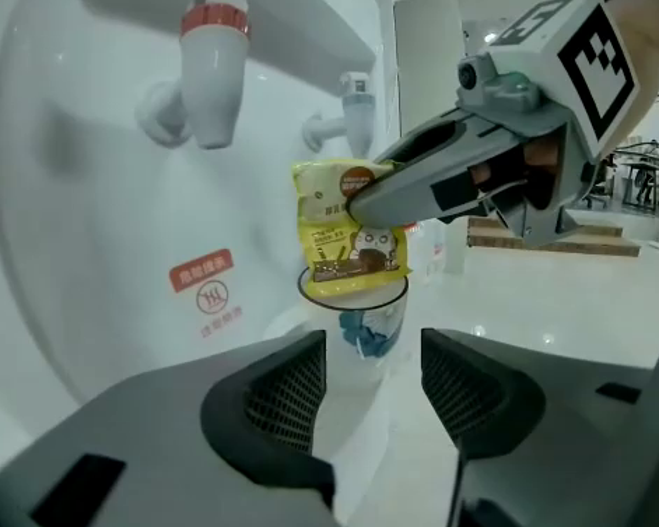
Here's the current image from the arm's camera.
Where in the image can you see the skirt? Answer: not in the image
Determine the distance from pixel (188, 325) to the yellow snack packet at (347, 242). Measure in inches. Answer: 4.6
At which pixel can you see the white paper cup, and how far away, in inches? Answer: (357, 319), 5.5 in
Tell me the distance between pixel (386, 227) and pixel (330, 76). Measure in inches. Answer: 6.2
